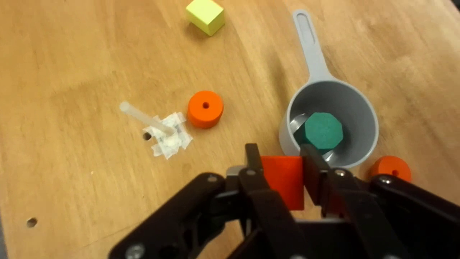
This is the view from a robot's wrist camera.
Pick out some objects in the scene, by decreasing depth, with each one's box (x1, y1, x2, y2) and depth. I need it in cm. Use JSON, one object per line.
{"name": "yellow block", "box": [186, 0, 225, 36], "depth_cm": 29.9}
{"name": "white tape", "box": [143, 113, 193, 159], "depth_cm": 28.1}
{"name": "orange cylinder", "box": [187, 91, 224, 129], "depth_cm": 27.5}
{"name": "orange cylinder", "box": [370, 156, 411, 182], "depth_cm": 27.2}
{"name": "gray measuring cup", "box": [279, 10, 378, 168], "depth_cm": 26.4}
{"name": "green octagonal block", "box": [294, 113, 343, 155], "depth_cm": 25.2}
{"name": "translucent plastic stick", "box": [120, 101, 174, 136], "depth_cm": 19.1}

